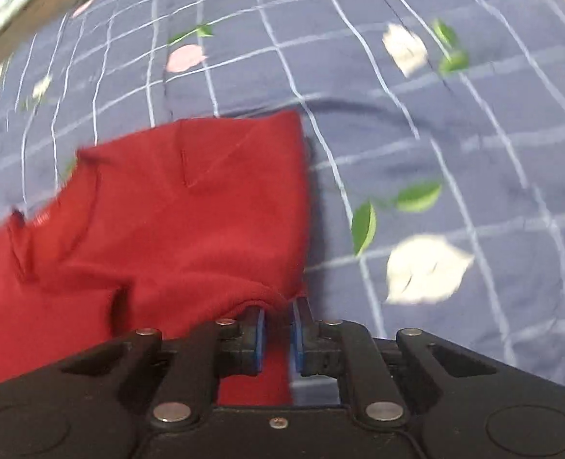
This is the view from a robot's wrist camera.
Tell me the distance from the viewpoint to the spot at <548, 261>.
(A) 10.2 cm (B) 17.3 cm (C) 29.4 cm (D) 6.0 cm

(B) 17.3 cm

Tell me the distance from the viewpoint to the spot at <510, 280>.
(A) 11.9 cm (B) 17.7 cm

(B) 17.7 cm

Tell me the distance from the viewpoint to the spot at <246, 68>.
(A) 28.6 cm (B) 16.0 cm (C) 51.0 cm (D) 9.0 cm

(A) 28.6 cm

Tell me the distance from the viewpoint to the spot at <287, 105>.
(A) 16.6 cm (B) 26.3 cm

(B) 26.3 cm

